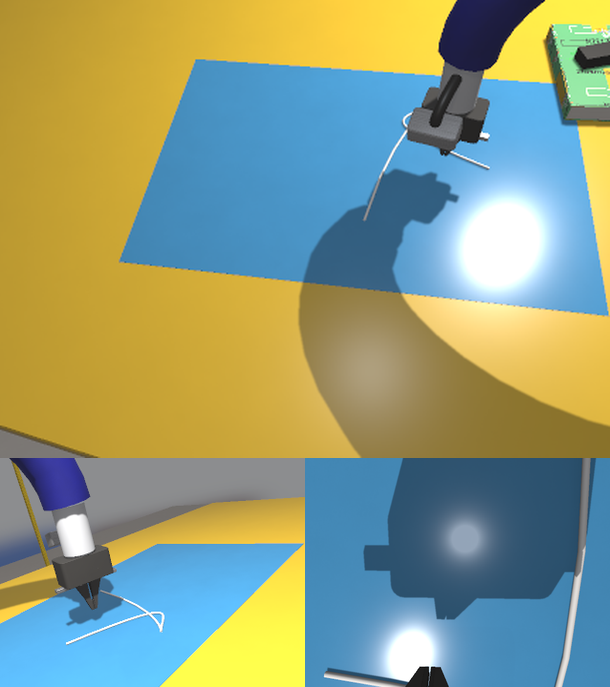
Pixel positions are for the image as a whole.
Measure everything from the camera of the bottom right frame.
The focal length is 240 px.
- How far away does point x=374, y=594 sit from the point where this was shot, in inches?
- Approximately 5.1 in.
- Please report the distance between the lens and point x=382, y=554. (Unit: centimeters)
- Approximately 12.5 cm.
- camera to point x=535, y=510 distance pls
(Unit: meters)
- Approximately 0.122 m.
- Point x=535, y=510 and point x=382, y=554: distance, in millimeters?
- Approximately 81 mm.
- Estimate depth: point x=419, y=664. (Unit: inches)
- Approximately 5.4 in.
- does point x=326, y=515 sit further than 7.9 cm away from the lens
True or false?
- True.
